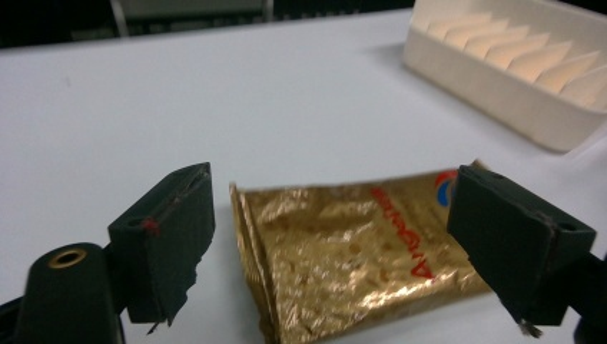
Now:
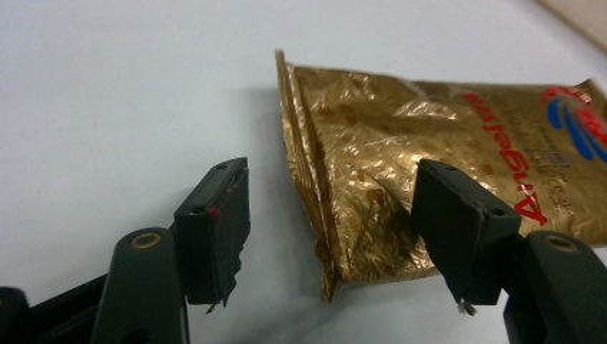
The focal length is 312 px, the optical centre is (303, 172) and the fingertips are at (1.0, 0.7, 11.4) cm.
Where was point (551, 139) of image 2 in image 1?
[439, 215]
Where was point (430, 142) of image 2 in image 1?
[343, 235]
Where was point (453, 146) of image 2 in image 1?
[361, 235]
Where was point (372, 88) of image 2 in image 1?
[303, 198]
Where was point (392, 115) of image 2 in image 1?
[317, 218]
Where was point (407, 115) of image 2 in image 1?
[327, 216]
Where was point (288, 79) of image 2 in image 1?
[240, 202]
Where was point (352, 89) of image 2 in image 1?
[288, 202]
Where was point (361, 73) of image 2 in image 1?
[295, 188]
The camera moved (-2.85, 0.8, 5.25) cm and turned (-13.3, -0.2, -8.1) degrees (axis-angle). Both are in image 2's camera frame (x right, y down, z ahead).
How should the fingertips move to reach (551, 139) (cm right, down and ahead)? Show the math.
Match in image 1: (439, 215)
Lens distortion: small
Without the rotation = (439, 215) rotated by (13.3, 0.2, 8.1) degrees = (436, 161)
Shift in x = 436 - 551 = -115 px
Pixels from centre = 436 - 303 = 133 px
Depth = (focal length · move right - pixels from centre · move ahead) / shift = (312 · (-2.85) - 133 · 5.25) / (-115) = (-889.2 - 698.25) / (-115) = -1587.45 / (-115) = 13.8 cm
Right of the camera = (x - centre x) · depth / focal length = (551 - 303) · 13.8 / 312 = 11.0 cm
Down from the camera = (y - centre y) · depth / focal length = (139 - 172) · 13.8 / 312 = -1.5 cm
From the fingertips = (right, down, depth) - fingertips = (11.0, -1.5, 13.8) - (1.0, 0.7, 11.4) = (10.0, -2.2, 2.4) cm
Would closing now pinch that exact spot? no
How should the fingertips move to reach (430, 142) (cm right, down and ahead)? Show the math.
Match in image 1: (343, 235)
Lens distortion: small
Without the rotation = (343, 235) rotated by (13.3, 0.2, 8.1) degrees = (339, 167)
Shift in x = 339 - 430 = -91 px
Pixels from centre = 339 - 303 = 36 px
Depth = (focal length · move right - pixels from centre · move ahead) / shift = (312 · (-2.85) - 36 · 5.25) / (-91) = (-889.2 - 189) / (-91) = -1078.2 / (-91) = 11.8 cm
Right of the camera = (x - centre x) · depth / focal length = (430 - 303) · 11.8 / 312 = 4.8 cm
Down from the camera = (y - centre y) · depth / focal length = (142 - 172) · 11.8 / 312 = -1.1 cm
From the fingertips = (right, down, depth) - fingertips = (4.8, -1.1, 11.8) - (1.0, 0.7, 11.4) = (3.8, -1.8, 0.4) cm
Would closing now pinch that exact spot? maybe
